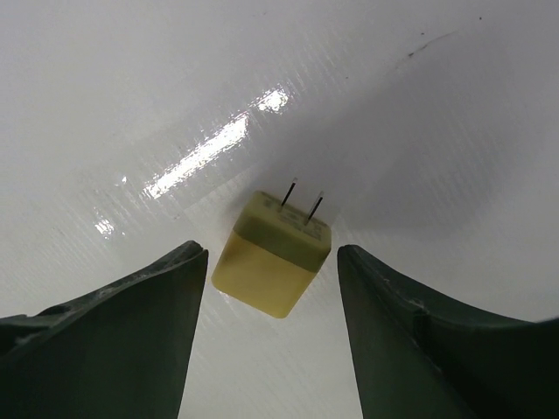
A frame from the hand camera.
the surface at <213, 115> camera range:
159 mm
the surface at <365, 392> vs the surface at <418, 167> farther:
the surface at <418, 167>
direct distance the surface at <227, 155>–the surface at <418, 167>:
89 mm
